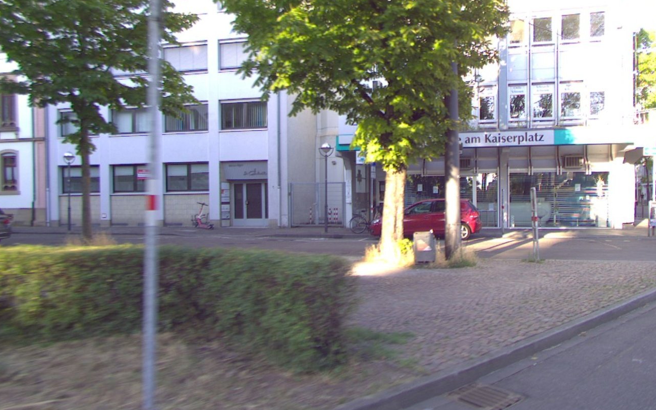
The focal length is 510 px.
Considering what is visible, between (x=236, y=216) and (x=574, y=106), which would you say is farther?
(x=236, y=216)

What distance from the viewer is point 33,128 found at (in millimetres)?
28368

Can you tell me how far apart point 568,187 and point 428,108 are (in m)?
16.7

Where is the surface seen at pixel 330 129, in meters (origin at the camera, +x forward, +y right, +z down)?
(28.12, 0.17, -4.01)

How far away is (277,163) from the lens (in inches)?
967

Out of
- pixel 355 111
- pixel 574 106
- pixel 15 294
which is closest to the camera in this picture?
pixel 15 294

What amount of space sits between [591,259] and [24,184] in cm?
2858

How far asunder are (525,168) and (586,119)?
3.24 m

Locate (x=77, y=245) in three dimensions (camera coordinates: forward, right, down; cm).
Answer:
(1389, -662, 103)

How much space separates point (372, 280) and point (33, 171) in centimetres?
2598

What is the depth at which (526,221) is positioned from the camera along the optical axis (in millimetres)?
24322

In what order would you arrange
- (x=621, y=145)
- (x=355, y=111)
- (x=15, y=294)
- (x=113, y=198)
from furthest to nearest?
1. (x=113, y=198)
2. (x=621, y=145)
3. (x=355, y=111)
4. (x=15, y=294)

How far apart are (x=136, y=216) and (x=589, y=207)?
910 inches

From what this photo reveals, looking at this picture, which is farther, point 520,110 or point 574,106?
point 520,110

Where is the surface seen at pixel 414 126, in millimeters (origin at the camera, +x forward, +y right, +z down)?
(10382, 1799, -1577)

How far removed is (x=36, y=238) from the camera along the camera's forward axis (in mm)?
21576

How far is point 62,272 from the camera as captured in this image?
4.91 metres

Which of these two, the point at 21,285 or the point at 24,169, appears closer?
the point at 21,285

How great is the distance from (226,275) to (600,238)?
15.1m

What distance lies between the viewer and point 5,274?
15.8 ft

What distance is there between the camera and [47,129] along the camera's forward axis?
92.3ft

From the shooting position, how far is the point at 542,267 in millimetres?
10113

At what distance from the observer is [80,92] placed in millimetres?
12260
